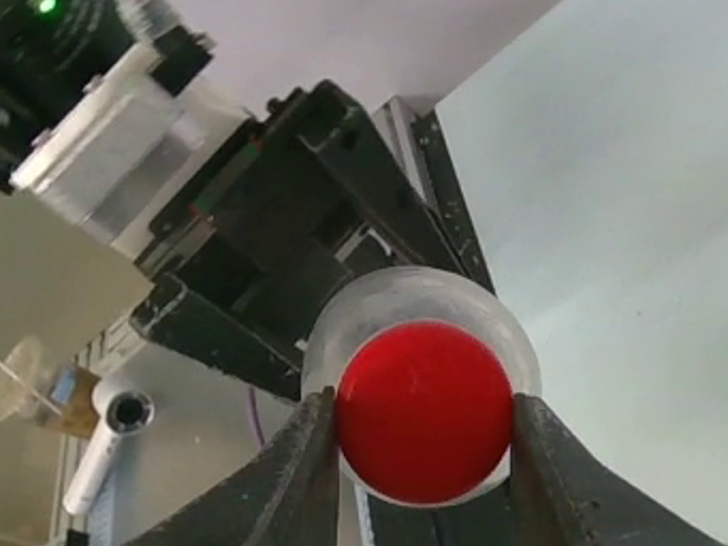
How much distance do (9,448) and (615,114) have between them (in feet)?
3.611

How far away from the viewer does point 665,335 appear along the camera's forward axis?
1.735 ft

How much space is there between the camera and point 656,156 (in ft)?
1.980

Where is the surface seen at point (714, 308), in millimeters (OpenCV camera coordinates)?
(223, 22, 512)

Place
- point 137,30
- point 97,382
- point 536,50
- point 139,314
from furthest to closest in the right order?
point 97,382, point 536,50, point 139,314, point 137,30

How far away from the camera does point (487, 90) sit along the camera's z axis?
786 millimetres

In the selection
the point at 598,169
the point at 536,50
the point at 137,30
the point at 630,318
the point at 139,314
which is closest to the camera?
the point at 137,30

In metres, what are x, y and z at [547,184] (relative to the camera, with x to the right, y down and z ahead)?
(0.150, -0.072, 0.672)

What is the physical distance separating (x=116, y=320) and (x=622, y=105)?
0.705 meters

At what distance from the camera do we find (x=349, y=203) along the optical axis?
29.2cm

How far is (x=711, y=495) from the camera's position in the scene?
458 millimetres

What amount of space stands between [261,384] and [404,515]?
1.124 ft

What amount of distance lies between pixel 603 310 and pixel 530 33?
0.325 m

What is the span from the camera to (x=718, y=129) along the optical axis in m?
0.575

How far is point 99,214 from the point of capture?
23.4 centimetres

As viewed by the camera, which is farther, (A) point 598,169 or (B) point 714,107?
(A) point 598,169

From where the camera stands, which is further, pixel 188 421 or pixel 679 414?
pixel 188 421

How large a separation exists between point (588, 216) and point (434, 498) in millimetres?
512

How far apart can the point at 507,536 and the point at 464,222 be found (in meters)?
0.285

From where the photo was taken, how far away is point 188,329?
271 millimetres

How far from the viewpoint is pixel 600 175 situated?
2.083 feet

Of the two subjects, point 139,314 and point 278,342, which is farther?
point 278,342

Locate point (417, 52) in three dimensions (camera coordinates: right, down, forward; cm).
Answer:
(5.6, -22.3, 85.5)
